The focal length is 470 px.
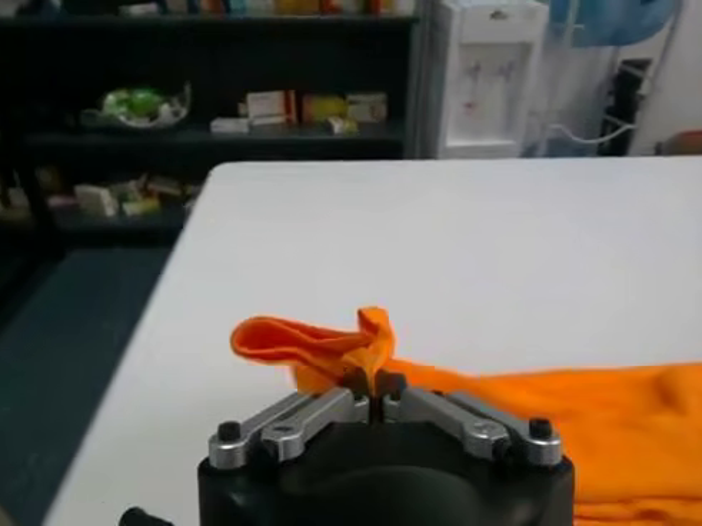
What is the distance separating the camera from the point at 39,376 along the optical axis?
1.380 metres

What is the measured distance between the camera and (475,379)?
314mm

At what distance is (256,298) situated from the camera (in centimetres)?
42.1

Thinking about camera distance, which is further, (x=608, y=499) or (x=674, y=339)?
(x=674, y=339)

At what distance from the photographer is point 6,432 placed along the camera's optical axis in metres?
1.224

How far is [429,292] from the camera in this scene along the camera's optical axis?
1.403 feet

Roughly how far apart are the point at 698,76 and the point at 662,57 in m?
0.563

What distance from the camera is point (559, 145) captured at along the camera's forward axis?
1824mm

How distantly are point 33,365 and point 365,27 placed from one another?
1559mm

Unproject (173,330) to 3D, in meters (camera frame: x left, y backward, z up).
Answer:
(0.147, -0.386, -0.056)

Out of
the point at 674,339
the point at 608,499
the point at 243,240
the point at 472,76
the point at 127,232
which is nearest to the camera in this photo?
the point at 608,499

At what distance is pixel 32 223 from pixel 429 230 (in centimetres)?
186.6

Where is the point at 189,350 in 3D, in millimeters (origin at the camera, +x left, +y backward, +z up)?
(127, -368, -69)

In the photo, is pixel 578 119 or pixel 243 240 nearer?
pixel 243 240

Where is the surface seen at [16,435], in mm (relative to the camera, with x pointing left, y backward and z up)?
(890, -1220, -457)

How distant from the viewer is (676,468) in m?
0.271

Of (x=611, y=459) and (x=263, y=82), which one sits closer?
(x=611, y=459)

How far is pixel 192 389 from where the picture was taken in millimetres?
336

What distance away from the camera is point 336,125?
65.77 inches

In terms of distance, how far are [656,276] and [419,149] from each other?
1405 millimetres

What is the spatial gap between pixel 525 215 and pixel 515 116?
118.8cm

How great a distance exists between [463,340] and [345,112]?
4.999ft

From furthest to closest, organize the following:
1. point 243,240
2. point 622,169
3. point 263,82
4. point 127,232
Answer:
point 127,232
point 263,82
point 622,169
point 243,240
